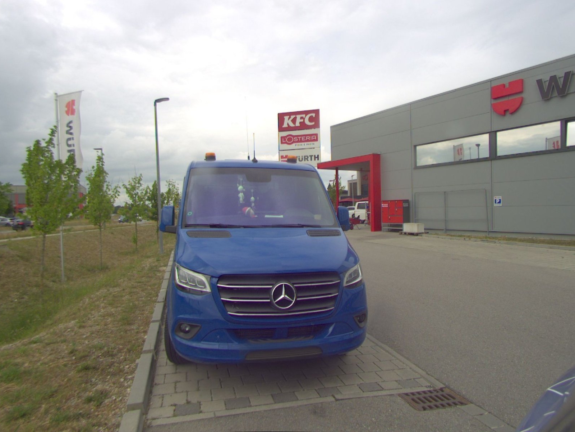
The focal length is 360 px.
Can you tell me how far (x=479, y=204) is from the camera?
16.5m

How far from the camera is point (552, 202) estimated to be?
46.9ft

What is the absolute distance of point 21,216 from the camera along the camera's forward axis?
1170 cm

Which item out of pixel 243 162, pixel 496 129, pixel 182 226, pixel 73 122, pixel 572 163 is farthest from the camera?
pixel 496 129

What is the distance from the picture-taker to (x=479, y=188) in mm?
16479

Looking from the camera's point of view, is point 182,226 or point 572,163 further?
point 572,163

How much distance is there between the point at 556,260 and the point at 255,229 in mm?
8800

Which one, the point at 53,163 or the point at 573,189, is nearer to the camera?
the point at 53,163

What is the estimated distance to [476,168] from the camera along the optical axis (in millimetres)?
16529

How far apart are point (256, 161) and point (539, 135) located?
14752mm

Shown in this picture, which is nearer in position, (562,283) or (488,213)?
(562,283)

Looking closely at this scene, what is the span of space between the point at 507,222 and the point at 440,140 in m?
4.90

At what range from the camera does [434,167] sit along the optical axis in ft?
59.6

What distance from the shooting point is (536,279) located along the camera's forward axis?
23.1ft

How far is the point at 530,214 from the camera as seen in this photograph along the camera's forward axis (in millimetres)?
14949

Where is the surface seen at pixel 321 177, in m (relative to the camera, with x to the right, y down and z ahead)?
(0.45, -0.49, 4.75)

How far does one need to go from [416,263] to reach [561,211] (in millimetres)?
8618

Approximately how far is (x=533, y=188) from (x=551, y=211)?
1070mm

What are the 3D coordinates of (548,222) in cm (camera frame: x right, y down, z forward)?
(1022, 22, 1444)

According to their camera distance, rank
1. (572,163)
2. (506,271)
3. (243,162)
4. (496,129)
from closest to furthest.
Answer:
(243,162) → (506,271) → (572,163) → (496,129)

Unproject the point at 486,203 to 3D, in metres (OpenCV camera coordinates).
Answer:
(8.85, -0.54, 16.29)

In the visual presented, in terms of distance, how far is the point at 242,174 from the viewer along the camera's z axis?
171 inches

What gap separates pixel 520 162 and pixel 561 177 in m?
1.54
